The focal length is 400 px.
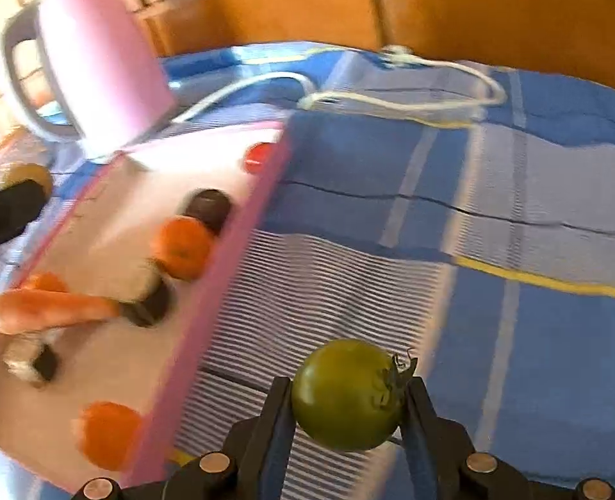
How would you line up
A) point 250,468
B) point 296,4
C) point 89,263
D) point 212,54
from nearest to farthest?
point 250,468 < point 89,263 < point 296,4 < point 212,54

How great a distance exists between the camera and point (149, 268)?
0.718 ft

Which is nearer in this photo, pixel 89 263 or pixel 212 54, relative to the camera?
pixel 89 263

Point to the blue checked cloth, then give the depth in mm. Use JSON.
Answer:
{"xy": [611, 220], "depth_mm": 198}

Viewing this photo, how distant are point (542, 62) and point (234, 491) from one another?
19.39 inches

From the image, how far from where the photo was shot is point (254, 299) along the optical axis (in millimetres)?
221

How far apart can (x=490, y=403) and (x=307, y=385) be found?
0.094m

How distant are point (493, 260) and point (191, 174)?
0.855ft

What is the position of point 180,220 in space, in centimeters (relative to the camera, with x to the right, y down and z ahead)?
(-7.8, -1.9, 23.4)

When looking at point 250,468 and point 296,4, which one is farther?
point 296,4

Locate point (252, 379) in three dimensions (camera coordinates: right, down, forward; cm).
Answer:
(-2.8, 6.2, 18.3)

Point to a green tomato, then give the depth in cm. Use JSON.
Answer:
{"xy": [345, 394], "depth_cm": 9.7}

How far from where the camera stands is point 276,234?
0.850 feet

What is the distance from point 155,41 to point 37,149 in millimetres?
266

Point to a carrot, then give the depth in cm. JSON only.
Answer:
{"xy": [47, 309], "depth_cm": 21.1}

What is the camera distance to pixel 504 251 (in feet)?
0.677

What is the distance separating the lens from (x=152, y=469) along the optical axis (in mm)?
143

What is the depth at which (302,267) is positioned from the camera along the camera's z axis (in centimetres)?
23.2

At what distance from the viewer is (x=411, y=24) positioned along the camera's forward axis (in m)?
0.410

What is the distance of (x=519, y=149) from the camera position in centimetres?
26.6
